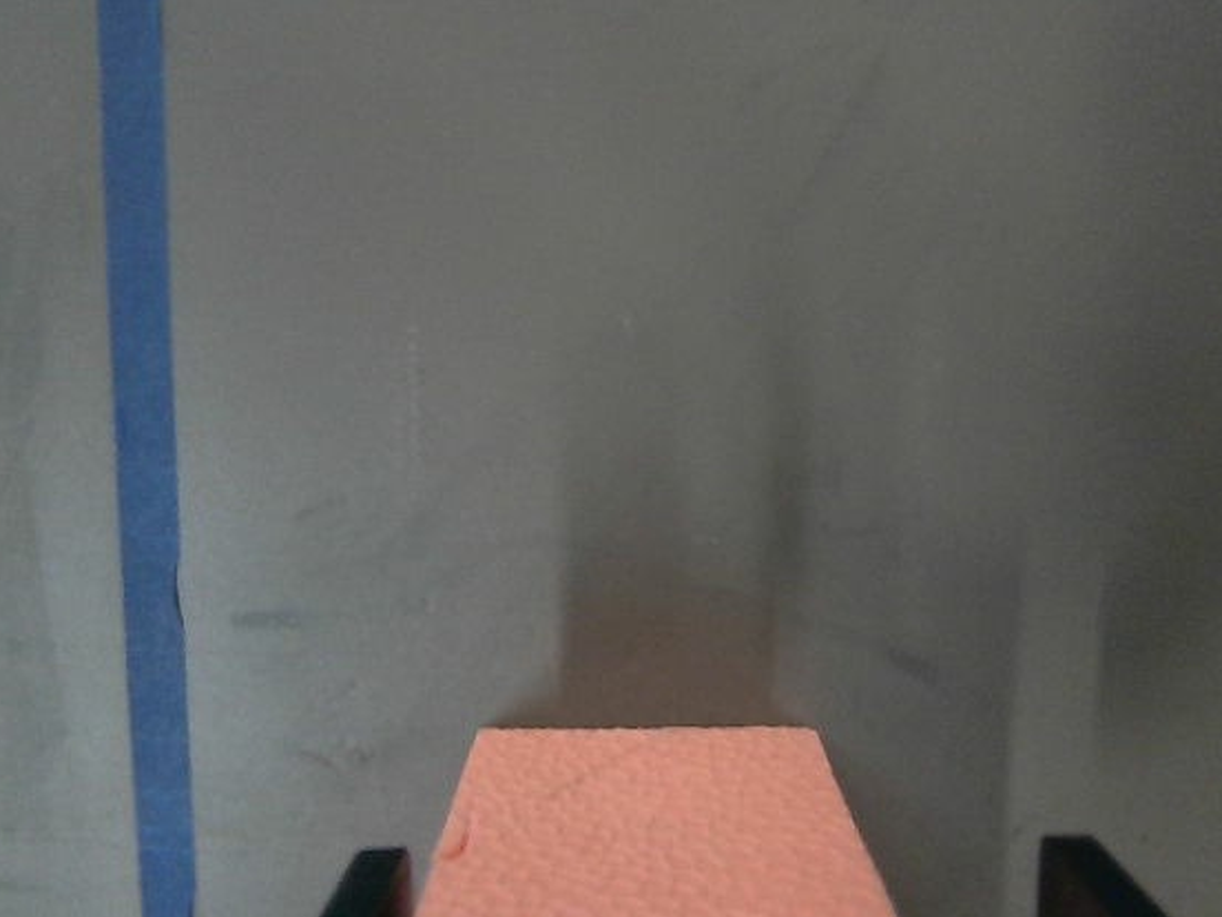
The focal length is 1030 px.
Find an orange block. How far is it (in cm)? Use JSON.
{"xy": [629, 873], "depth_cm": 12.9}
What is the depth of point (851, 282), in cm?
16.8
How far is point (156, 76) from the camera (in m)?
0.160
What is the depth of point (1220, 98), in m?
0.162
